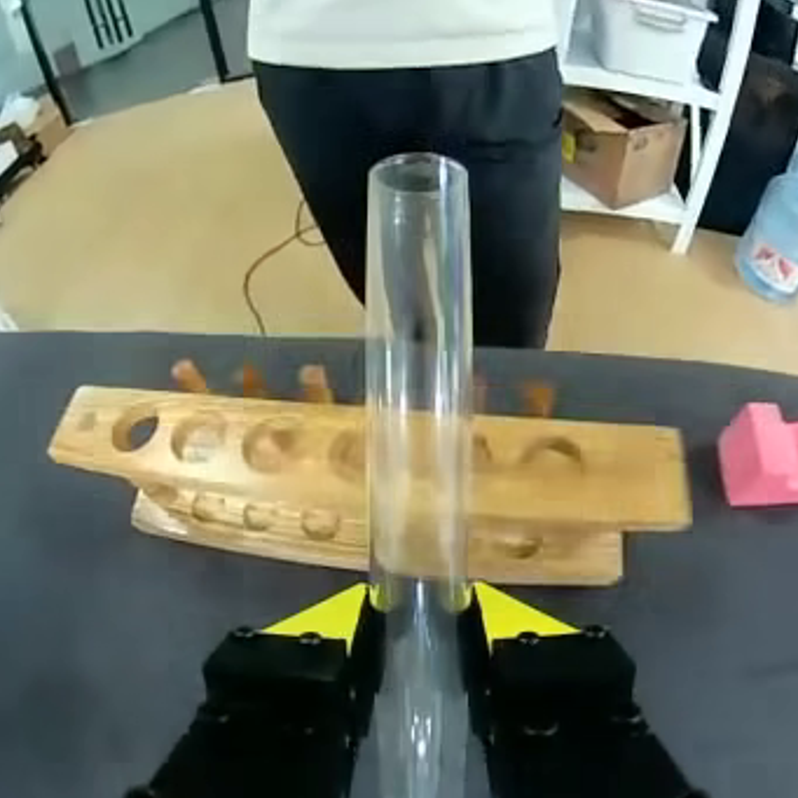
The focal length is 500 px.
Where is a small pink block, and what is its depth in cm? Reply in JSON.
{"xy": [773, 459], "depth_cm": 19.7}
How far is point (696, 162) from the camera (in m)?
1.226
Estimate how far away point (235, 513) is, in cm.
21.6
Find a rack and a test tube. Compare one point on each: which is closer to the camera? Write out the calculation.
Rack: at (679, 209), depth ≈ 134.2 cm
Test tube: at (417, 326), depth ≈ 10.3 cm
Compare the depths: 10.3 < 134.2
Answer: test tube
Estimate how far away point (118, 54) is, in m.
2.257
